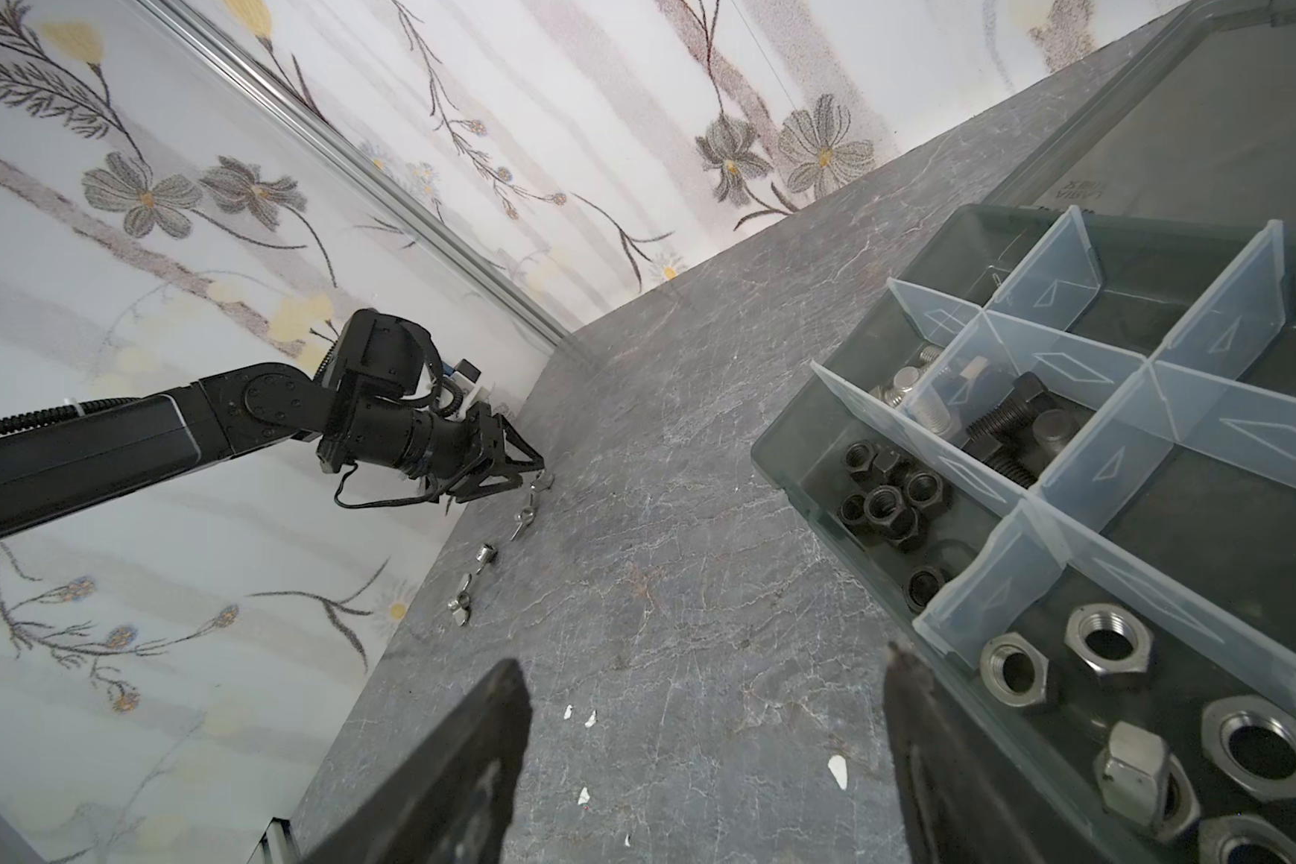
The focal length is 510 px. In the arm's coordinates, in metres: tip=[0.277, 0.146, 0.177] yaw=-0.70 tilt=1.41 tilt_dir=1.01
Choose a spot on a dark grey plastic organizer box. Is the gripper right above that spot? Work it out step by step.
Dark grey plastic organizer box: pixel (1213, 511)
Where the gripper would land: (1017, 858)
Gap right in the picture ~ 0.112 m
Gap up in the picture ~ 0.078 m
Picture right, in the arm's axes = (cos(yaw), sin(yaw)) = (cos(-0.70), sin(-0.70)) = (0.765, -0.644)
Picture up, in the arm's axes = (-sin(yaw), cos(yaw)) = (0.644, 0.765)
Move = gap right * picture right + gap up * picture up = 0.112 * (0.765, -0.644) + 0.078 * (0.644, 0.765) = (0.136, -0.012) m
Goal = tip + move = (0.277, 0.146) + (0.136, -0.012) = (0.413, 0.134) m
Length of the move = sqrt(0.136**2 + (-0.012)**2) = 0.137 m
Lined up (within 0.02 m)? 0.137 >= 0.02, so no
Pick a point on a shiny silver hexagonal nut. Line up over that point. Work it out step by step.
Shiny silver hexagonal nut: pixel (1258, 744)
Where the gripper would land: (1017, 858)
Gap right in the picture ~ 0.079 m
Gap up in the picture ~ 0.013 m
Picture right, in the arm's axes = (cos(yaw), sin(yaw)) = (cos(-0.70), sin(-0.70)) = (0.765, -0.644)
Picture up, in the arm's axes = (-sin(yaw), cos(yaw)) = (0.644, 0.765)
Move = gap right * picture right + gap up * picture up = 0.079 * (0.765, -0.644) + 0.013 * (0.644, 0.765) = (0.069, -0.041) m
Goal = tip + move = (0.277, 0.146) + (0.069, -0.041) = (0.346, 0.105) m
Length of the move = sqrt(0.069**2 + (-0.041)**2) = 0.080 m
Lined up before the move (within 0.02 m)? 0.080 >= 0.02, so no
